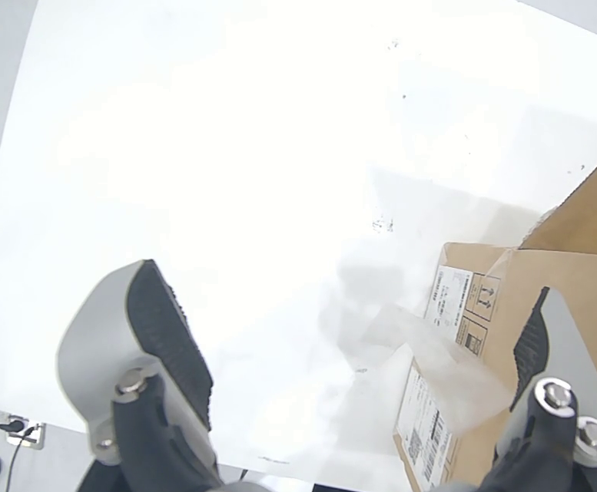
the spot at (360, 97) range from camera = 39.5 cm.
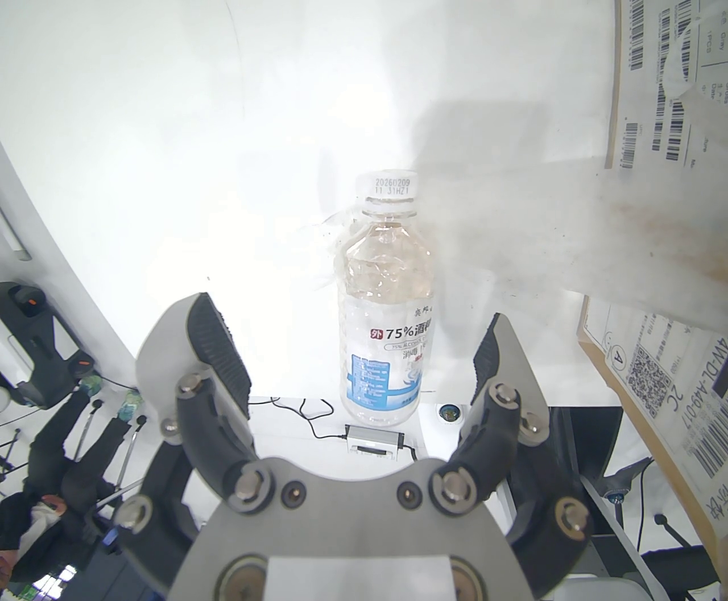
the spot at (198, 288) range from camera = 25.8 cm.
